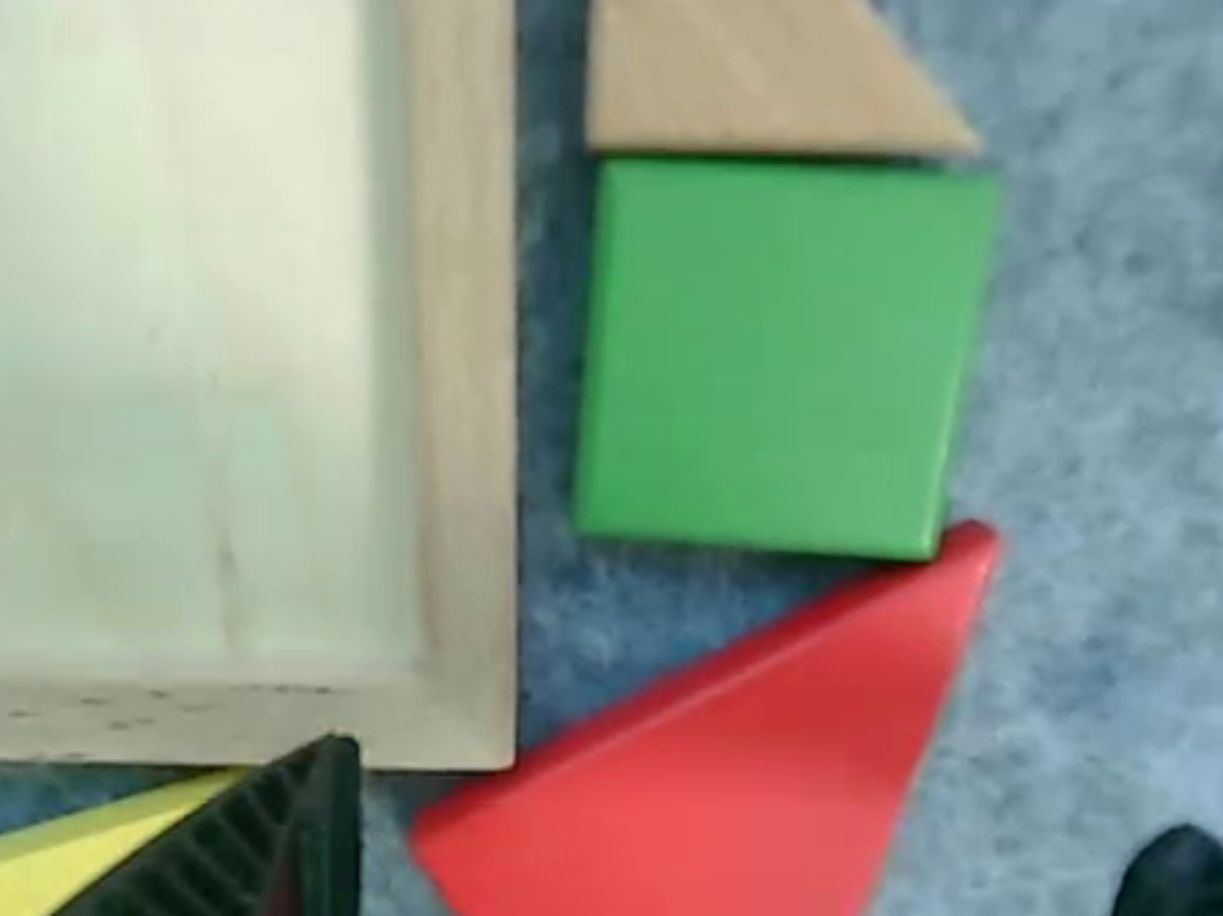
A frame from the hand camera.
Input: width of the green square? [mm]
Output: approximately 34 mm
Input: Between the red triangle seen at column 662, row 881 and the tan triangle seen at column 736, row 45, what's closest to the camera?
Output: the tan triangle
Input: How far does the camera sit from the green square? [mm]
Output: approximately 114 mm
Input: What is the Euclidean distance between the tan triangle seen at column 736, row 45 and the green square seen at column 782, row 308? [mm]
Output: approximately 23 mm
